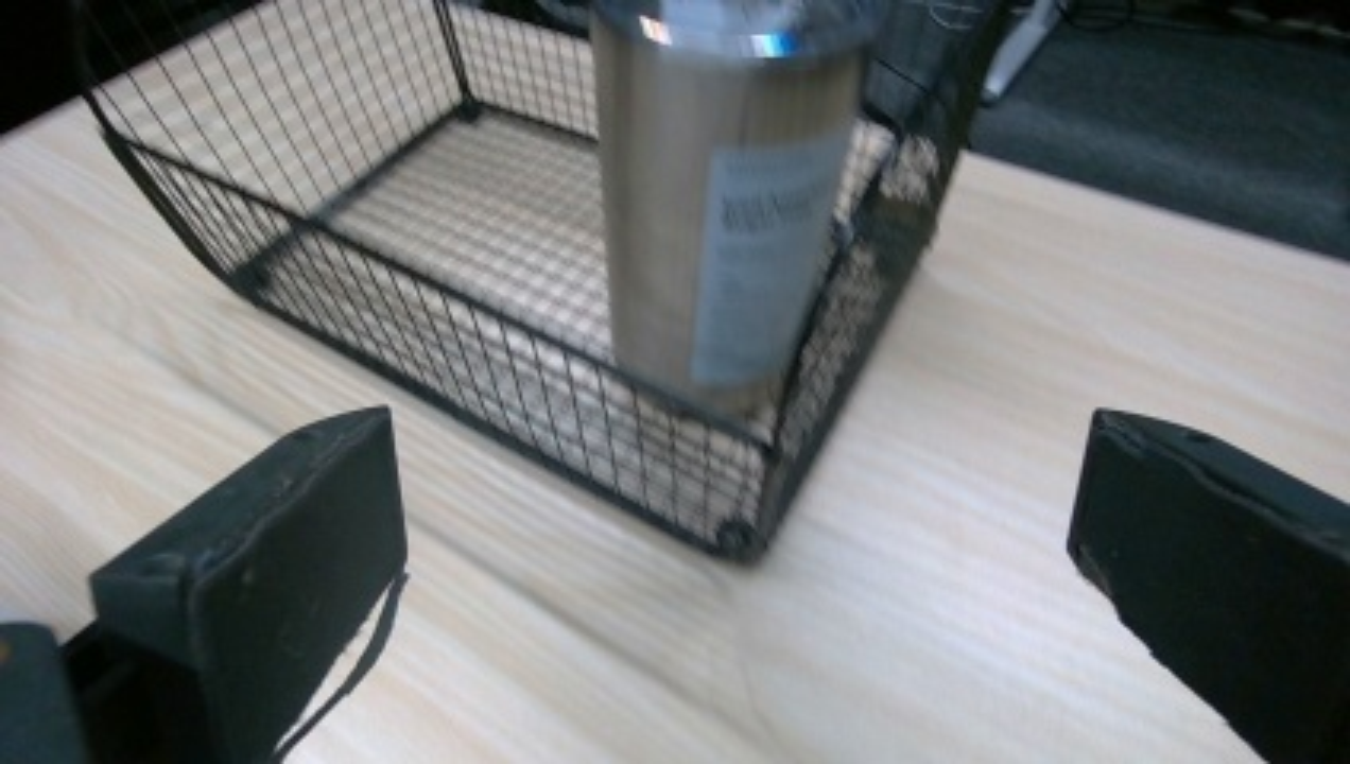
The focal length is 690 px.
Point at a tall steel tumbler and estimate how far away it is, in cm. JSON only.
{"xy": [727, 74], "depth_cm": 18.3}
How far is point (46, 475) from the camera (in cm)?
31.0
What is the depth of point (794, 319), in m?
0.264
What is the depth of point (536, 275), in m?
0.375
